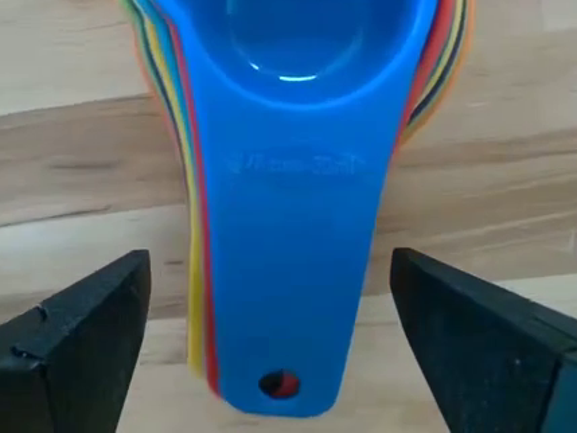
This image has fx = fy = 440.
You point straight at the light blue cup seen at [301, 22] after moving 6 millimetres right and 57 millimetres up.
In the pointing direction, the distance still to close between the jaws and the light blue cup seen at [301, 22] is 16 millimetres.
